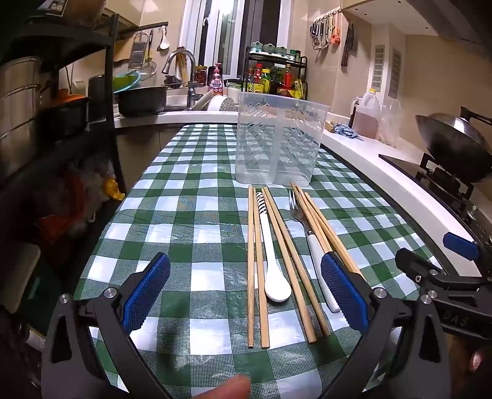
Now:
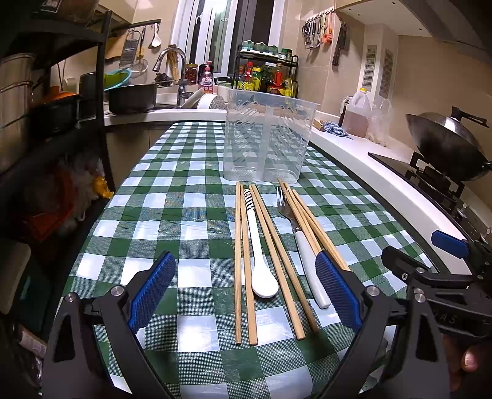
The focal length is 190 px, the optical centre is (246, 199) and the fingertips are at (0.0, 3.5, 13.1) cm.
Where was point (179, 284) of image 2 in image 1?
[192, 287]
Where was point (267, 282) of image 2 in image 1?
[281, 286]
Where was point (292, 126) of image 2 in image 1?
[304, 128]
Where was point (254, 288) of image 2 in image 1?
[267, 292]
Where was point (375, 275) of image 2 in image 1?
[386, 279]
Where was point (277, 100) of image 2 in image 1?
[288, 102]
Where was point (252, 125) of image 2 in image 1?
[264, 127]
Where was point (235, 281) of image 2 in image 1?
[248, 285]
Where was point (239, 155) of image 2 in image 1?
[251, 158]
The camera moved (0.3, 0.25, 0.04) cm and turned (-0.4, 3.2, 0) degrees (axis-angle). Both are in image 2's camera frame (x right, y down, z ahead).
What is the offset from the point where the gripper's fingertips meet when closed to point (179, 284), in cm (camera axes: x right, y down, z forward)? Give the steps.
In image 1: (192, 287)
Lens distortion: too large to triangulate
Depth ≈ 15.0 cm
Right of the camera ≈ -6.0 cm
Down from the camera ≈ 7.6 cm
Offset = (right, down, depth) − fingertips = (-6.0, 7.6, 15.0) − (0.0, 3.5, 13.1) = (-6.0, 4.1, 1.9) cm
Between the fingers? no
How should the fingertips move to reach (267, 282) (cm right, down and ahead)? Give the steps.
In image 1: (281, 286)
Lens distortion: small
Without the rotation = (281, 286) rotated by (0.4, -3.2, 0) degrees = (270, 284)
Parallax in x = 270 − 267 = 3 px, too small to triangulate
Depth ≈ 15.3 cm
Right of the camera ≈ 1.8 cm
Down from the camera ≈ 7.2 cm
Offset = (right, down, depth) − fingertips = (1.8, 7.2, 15.3) − (0.0, 3.5, 13.1) = (1.8, 3.7, 2.2) cm
Between the fingers? no
